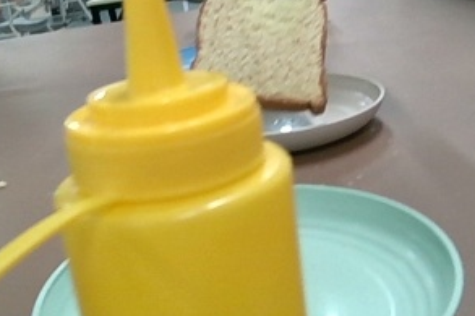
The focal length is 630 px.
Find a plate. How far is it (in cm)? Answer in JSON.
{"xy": [381, 266], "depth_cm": 31.5}
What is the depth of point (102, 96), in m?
0.12
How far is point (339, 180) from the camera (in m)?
0.45
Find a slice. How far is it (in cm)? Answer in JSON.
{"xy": [258, 36], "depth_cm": 53.7}
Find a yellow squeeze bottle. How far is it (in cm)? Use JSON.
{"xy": [187, 266], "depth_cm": 10.8}
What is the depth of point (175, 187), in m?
0.11
